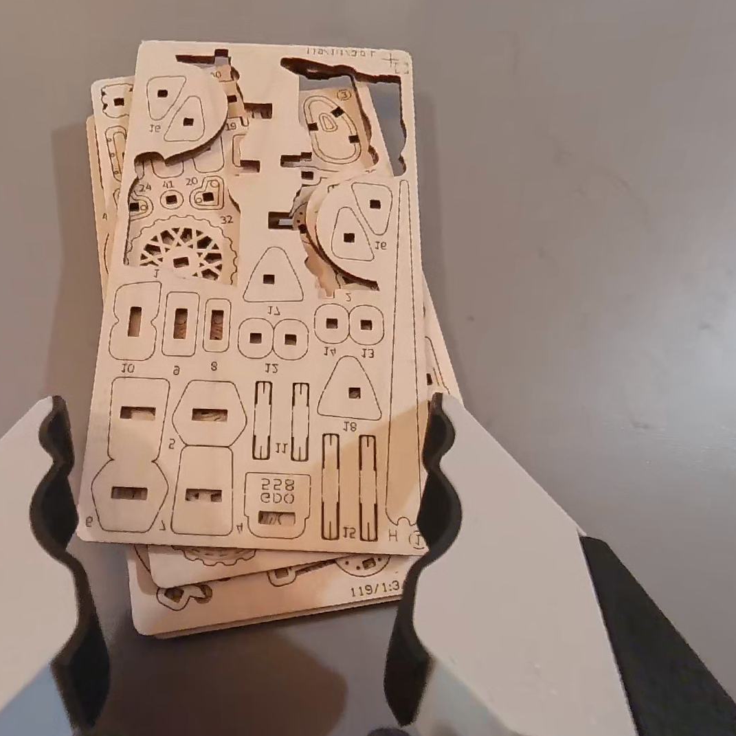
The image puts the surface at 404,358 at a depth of 0.159 meters.
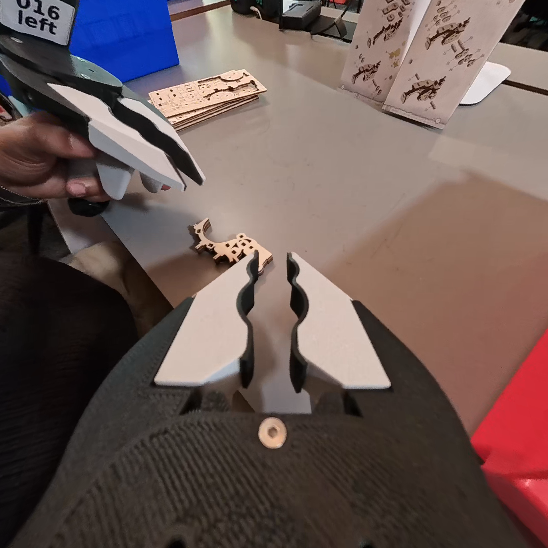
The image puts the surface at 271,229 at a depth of 0.231 meters.
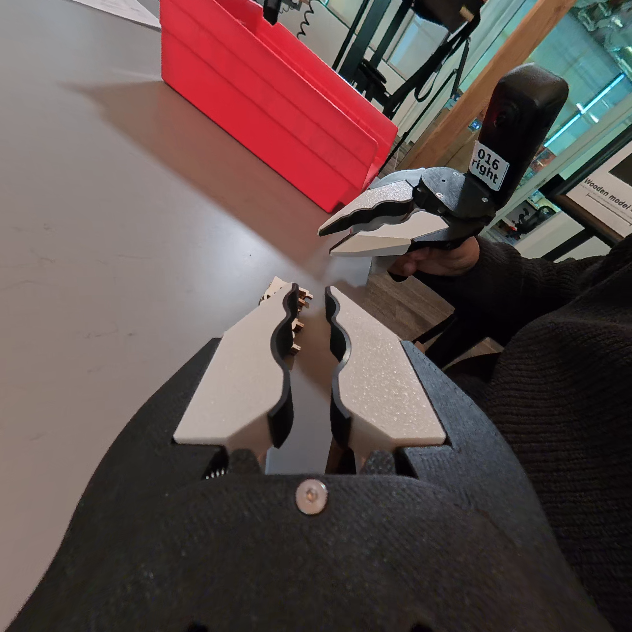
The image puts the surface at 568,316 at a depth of 0.229 meters.
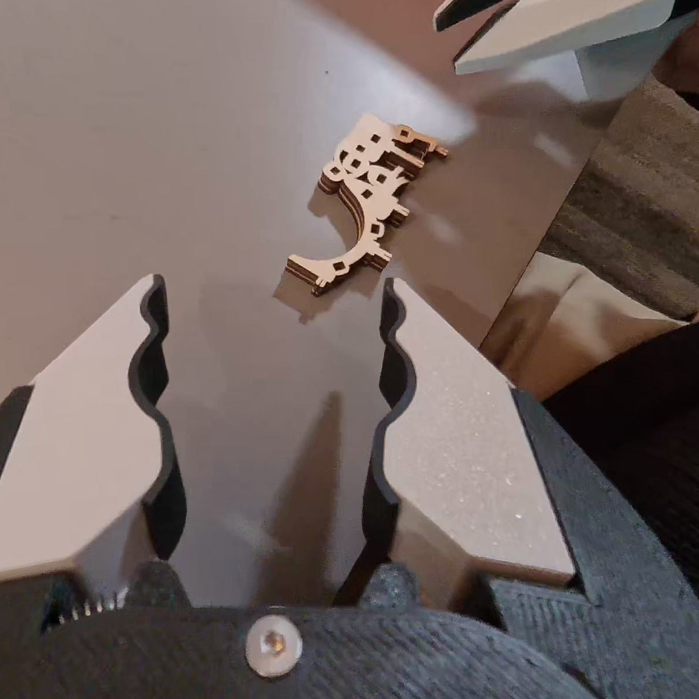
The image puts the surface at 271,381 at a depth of 0.161 meters.
